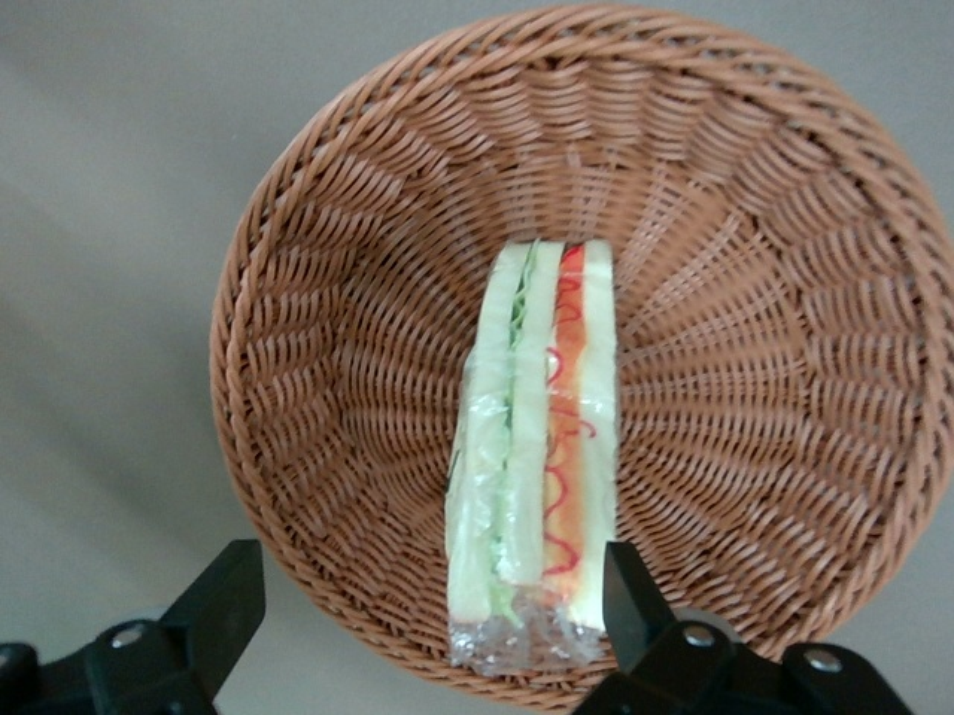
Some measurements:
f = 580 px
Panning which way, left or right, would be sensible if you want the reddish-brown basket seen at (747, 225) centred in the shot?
Right.

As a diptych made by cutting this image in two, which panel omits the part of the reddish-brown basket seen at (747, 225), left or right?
Left.

